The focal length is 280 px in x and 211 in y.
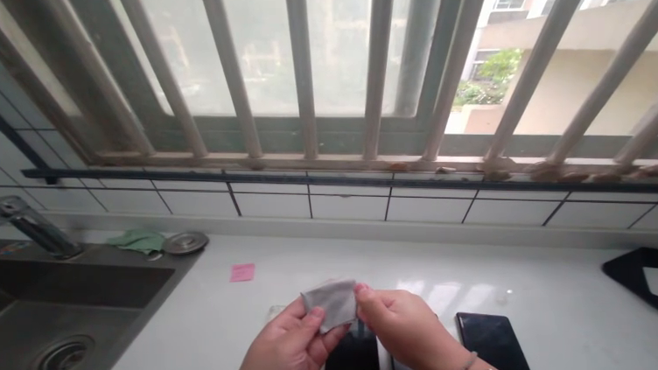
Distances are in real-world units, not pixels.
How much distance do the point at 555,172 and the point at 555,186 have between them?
38 millimetres

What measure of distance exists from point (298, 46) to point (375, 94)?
0.125 m

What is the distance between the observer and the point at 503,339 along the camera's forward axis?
0.338 metres

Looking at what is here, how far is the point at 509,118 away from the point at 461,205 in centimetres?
19.8

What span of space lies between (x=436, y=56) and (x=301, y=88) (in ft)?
0.784

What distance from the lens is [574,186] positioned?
0.469m

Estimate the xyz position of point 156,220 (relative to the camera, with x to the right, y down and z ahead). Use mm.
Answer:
(-375, 107, 607)

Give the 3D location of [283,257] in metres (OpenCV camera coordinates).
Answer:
(-0.102, 0.216, 0.597)

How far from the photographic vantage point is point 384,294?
290 mm

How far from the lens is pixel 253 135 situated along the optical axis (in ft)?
1.643

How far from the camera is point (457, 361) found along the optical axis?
0.220m

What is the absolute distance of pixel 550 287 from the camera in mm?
429

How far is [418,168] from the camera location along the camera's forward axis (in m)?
0.477

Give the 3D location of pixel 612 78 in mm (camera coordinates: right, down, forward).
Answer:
(358, -174, 385)

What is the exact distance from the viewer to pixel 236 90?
45.0 centimetres

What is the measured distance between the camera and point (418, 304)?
27.4 centimetres
